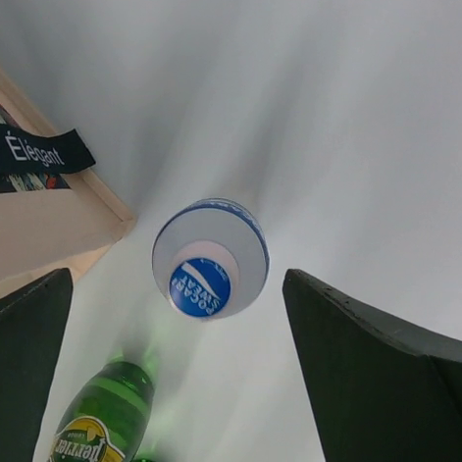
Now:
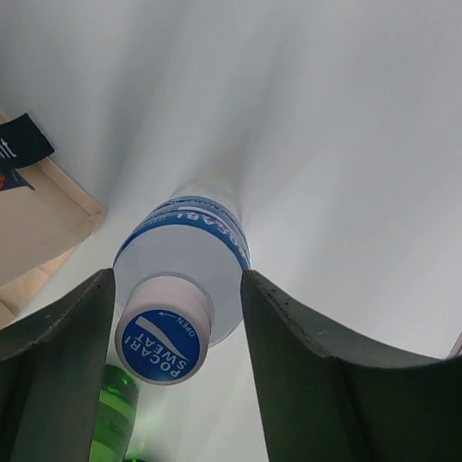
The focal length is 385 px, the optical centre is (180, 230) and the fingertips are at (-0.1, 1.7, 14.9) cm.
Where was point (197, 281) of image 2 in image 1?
[230, 249]
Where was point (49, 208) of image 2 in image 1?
[89, 210]
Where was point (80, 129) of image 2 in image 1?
[119, 146]
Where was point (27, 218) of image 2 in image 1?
[72, 214]
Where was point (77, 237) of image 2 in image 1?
[111, 238]
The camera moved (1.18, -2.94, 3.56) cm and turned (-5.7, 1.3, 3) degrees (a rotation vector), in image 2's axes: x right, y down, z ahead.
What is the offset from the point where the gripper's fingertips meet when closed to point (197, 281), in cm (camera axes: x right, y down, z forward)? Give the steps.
Match in image 1: (230, 249)
Lens distortion: small
Without the rotation = (230, 249) rotated by (5.7, -1.3, -3) degrees = (221, 208)
Parallax in y = 208 - 281 = -73 px
Pixels from centre = 208 - 230 = -22 px
Depth = (focal length · move down - pixels from centre · move ahead) / parallax = (385 · (-2.94) - (-22) · 3.56) / (-73) = (-1131.9 - (-78.32)) / (-73) = -1053.58 / (-73) = 14.4 cm
Right of the camera = (x - centre x) · depth / focal length = (197 - 180) · 14.4 / 385 = 0.6 cm
Down from the camera = (y - centre y) · depth / focal length = (281 - 230) · 14.4 / 385 = 1.9 cm
From the fingertips = (right, down, depth) - fingertips = (0.6, 1.9, 14.4) - (-0.1, 1.7, 14.9) = (0.7, 0.2, -0.5) cm
Would the fingertips close on that exact spot? yes
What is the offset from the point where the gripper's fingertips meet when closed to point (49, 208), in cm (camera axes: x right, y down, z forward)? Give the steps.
Match in image 1: (89, 210)
Lens distortion: small
Without the rotation = (89, 210) rotated by (5.7, -1.3, -3) degrees = (77, 176)
Parallax in y = 176 - 208 = -32 px
Pixels from centre = 176 - 230 = -54 px
Depth = (focal length · move down - pixels from centre · move ahead) / parallax = (385 · (-2.94) - (-54) · 3.56) / (-32) = (-1131.9 - (-192.24)) / (-32) = -939.66 / (-32) = 29.4 cm
Right of the camera = (x - centre x) · depth / focal length = (49 - 180) · 29.4 / 385 = -10.0 cm
Down from the camera = (y - centre y) · depth / focal length = (208 - 230) · 29.4 / 385 = -1.7 cm
From the fingertips = (right, down, depth) - fingertips = (-10.0, -1.7, 29.4) - (-0.1, 1.7, 14.9) = (-9.9, -3.4, 14.5) cm
Would the fingertips close on that exact spot? no
